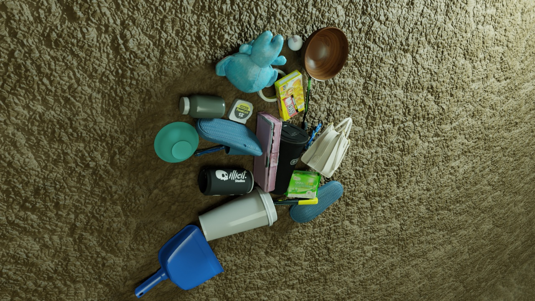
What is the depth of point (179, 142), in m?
0.99
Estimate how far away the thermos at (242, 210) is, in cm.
118.2
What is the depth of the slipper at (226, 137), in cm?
105.3
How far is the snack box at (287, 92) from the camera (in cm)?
109.0
